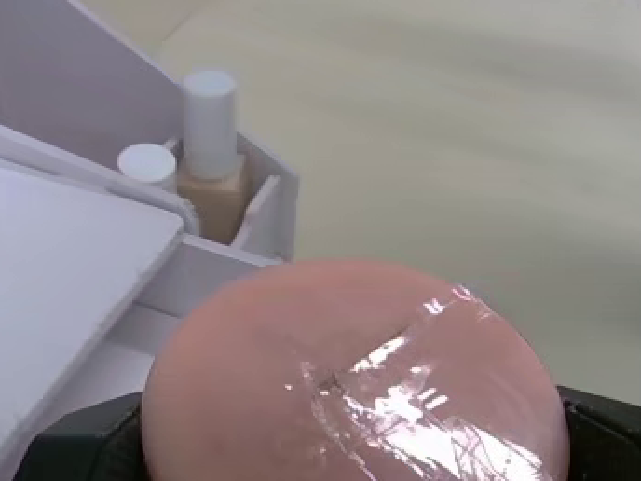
the white cap near [209, 92] distance from viewpoint: 32.6 centimeters
the white cap near [209, 92] actual length: 4.9 centimeters
width of the white cap near [209, 92]: 2.4 centimeters
